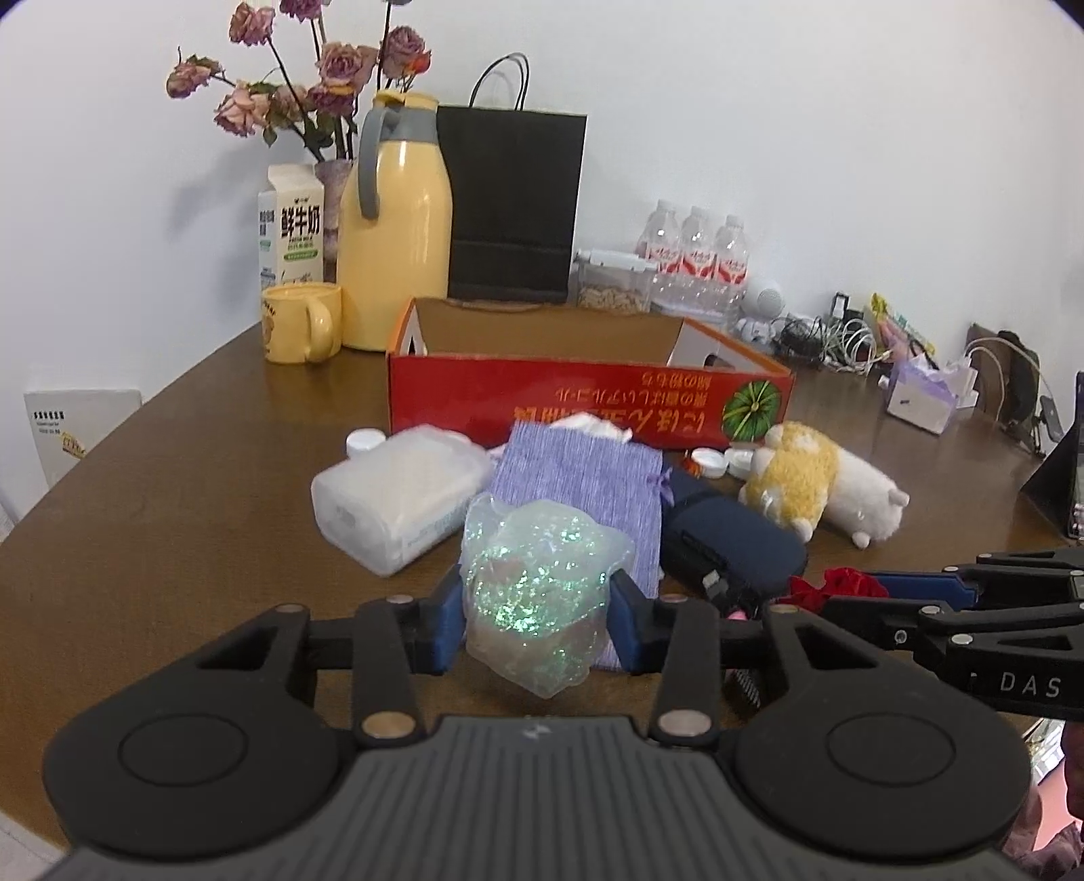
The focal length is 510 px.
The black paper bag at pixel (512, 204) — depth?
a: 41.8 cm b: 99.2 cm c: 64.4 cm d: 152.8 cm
c
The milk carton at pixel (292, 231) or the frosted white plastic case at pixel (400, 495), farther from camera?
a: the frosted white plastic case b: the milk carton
b
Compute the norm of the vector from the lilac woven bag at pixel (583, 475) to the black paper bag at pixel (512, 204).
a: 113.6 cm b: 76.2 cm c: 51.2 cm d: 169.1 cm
c
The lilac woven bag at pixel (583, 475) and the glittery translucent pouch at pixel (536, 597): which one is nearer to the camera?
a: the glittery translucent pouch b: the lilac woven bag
a
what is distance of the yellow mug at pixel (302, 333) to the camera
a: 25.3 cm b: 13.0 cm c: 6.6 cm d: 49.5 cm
d
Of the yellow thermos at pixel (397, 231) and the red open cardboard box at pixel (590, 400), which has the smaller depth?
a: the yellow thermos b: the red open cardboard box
b
